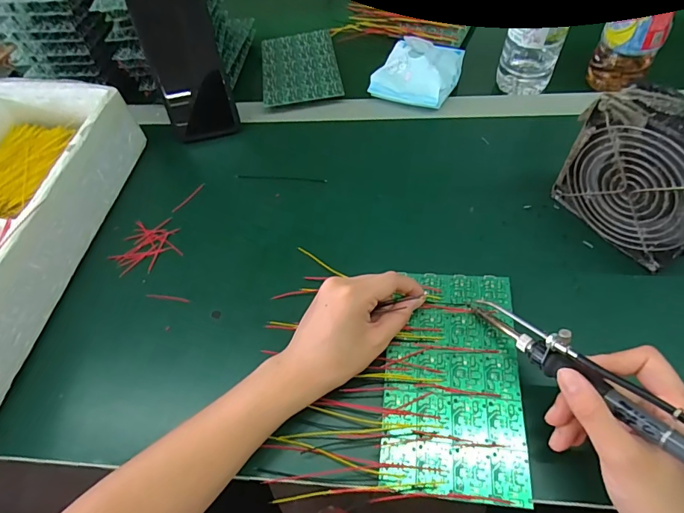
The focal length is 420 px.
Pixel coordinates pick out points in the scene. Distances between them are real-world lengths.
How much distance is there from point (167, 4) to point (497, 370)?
0.481 meters

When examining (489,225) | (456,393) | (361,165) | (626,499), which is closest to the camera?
(626,499)

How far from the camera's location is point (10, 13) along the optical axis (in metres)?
0.502

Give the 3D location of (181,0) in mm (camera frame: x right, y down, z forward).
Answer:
(-169, -270, 440)

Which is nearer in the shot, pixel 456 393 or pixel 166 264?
pixel 456 393

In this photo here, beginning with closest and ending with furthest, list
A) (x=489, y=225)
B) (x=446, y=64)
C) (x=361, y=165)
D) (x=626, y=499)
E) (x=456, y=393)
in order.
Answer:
(x=626, y=499)
(x=456, y=393)
(x=489, y=225)
(x=361, y=165)
(x=446, y=64)

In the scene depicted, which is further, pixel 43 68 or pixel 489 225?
pixel 43 68

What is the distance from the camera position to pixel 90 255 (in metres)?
0.441

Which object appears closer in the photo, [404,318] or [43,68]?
[404,318]

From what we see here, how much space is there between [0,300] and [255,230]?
0.730 ft

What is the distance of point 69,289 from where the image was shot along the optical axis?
0.421 metres

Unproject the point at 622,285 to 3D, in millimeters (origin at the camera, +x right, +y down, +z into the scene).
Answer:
(247, 26, 368)

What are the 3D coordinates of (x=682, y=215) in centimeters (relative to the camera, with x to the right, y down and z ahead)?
(26.0, -3.2, 31.9)

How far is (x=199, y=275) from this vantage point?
1.346 feet

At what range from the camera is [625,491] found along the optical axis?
24.2 centimetres

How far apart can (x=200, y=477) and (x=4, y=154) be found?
1.448ft

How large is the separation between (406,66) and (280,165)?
0.662 feet

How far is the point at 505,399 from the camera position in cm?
31.3

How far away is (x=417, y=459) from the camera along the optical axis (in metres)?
0.297

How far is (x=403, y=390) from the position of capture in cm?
32.4

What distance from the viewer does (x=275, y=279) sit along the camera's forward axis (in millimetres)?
400

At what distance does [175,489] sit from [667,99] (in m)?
0.451

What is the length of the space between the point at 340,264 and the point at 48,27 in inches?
18.19
